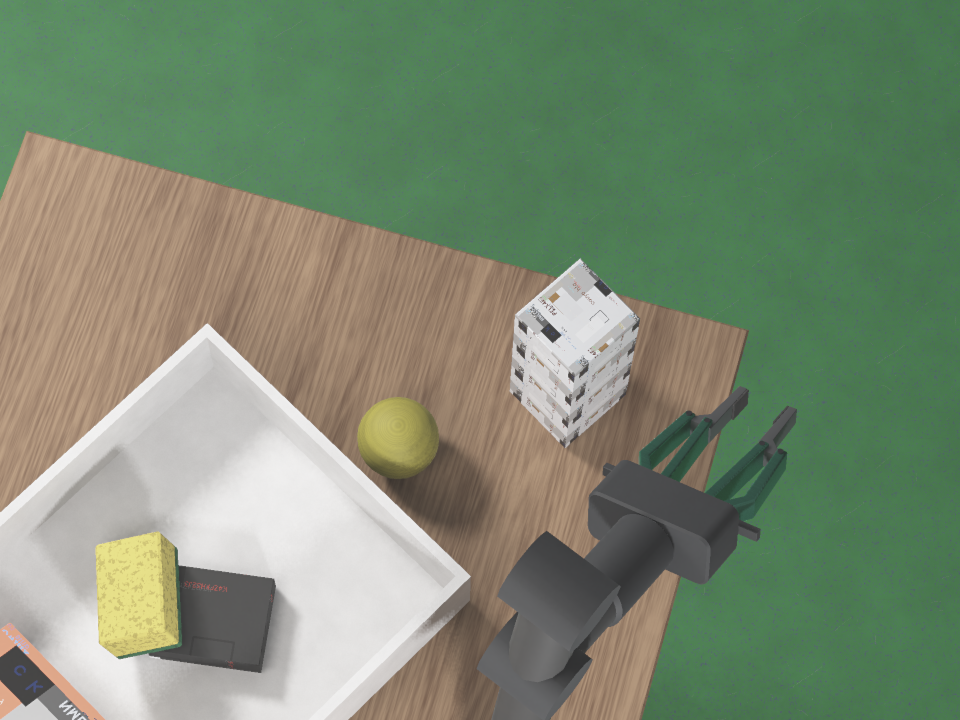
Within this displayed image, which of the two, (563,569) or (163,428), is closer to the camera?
(563,569)

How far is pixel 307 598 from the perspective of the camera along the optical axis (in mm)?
2292

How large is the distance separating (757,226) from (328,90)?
1.641 ft

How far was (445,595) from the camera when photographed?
222.0 cm

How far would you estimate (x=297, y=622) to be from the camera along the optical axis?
228.5cm

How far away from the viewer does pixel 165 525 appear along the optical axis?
2311 mm

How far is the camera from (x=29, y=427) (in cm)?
234.1

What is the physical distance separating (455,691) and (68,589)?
324mm

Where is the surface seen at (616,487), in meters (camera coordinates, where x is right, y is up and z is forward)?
(0.095, -0.088, 1.964)

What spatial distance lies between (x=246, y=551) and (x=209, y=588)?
0.05m

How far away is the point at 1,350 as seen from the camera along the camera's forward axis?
2.36m

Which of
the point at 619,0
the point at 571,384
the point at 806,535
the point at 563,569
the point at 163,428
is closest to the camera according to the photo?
the point at 563,569

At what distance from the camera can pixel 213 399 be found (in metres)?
2.35

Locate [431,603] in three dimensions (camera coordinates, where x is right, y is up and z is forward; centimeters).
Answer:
(-3.8, -19.1, 221.8)

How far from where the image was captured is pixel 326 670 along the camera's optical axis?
227.3cm

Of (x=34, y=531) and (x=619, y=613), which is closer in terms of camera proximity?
(x=619, y=613)

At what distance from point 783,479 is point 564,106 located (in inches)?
19.30

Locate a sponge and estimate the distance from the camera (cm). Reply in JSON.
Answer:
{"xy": [138, 595], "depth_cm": 222.5}

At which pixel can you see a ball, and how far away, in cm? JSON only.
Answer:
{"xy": [398, 438], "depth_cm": 227.3}
